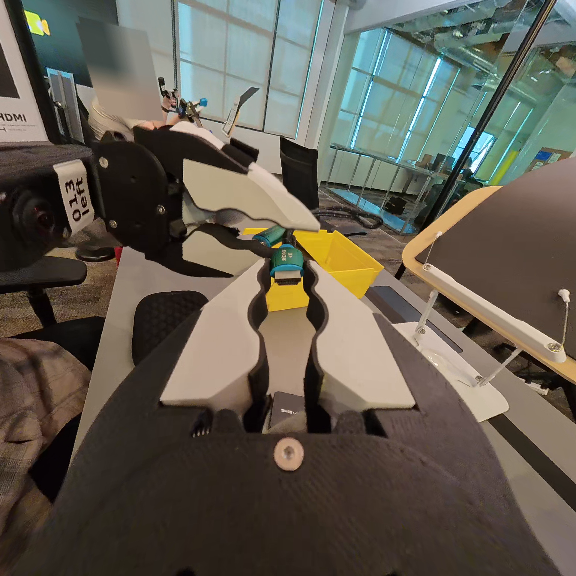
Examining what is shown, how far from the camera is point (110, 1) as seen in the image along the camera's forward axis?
2306 mm

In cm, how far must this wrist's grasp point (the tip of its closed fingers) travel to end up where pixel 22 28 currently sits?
67.1

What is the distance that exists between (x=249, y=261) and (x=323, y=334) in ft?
0.325

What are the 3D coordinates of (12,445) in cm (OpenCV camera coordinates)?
(-28.1, 16.1, 24.7)

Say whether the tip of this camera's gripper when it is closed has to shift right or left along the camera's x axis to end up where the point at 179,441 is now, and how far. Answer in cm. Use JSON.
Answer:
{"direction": "left", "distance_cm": 2.5}

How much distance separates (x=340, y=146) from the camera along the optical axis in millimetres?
4937

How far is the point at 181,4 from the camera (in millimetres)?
3467

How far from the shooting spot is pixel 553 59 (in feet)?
11.188

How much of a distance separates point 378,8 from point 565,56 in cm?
262.5

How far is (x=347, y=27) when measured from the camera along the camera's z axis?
3.964 m

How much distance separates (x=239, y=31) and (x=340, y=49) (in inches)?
68.14

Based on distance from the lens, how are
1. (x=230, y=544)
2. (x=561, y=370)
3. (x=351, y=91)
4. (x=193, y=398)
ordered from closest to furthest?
(x=230, y=544)
(x=193, y=398)
(x=561, y=370)
(x=351, y=91)

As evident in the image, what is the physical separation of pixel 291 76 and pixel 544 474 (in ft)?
19.193

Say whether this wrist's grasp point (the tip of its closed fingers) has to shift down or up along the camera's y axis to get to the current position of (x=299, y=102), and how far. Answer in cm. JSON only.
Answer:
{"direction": "up", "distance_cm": 361.7}

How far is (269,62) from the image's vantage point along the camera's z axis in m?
4.214

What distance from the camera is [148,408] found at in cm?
6.1

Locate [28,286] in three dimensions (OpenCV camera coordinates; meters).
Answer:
(-0.428, -0.003, 0.398)

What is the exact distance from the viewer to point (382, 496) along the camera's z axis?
4.4 centimetres

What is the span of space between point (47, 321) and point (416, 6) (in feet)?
15.427

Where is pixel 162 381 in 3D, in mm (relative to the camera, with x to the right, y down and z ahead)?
(-35, 26, 68)

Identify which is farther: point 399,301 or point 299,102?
point 299,102

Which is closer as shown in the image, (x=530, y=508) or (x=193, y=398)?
(x=193, y=398)

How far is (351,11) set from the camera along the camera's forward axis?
3.868 metres

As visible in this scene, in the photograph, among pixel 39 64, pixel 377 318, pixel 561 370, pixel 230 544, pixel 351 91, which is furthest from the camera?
pixel 351 91

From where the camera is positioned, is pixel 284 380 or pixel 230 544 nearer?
pixel 230 544

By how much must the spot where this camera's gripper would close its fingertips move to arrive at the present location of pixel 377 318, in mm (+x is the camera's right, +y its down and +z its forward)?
(34, 26, -61)

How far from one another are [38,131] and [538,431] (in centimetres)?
106.8
